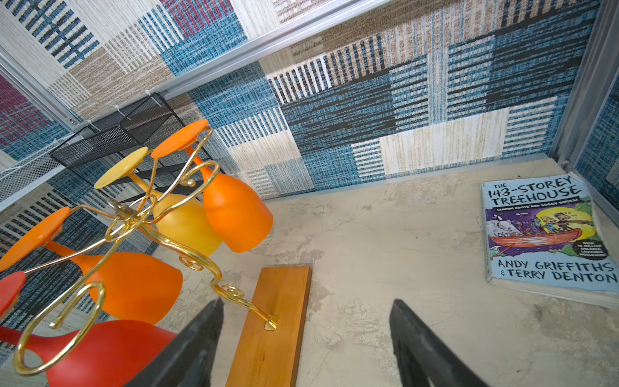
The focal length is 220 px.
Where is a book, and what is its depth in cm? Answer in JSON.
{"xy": [546, 252], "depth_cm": 31.8}
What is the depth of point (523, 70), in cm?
38.9
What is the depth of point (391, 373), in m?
0.315
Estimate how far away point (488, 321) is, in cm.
31.3
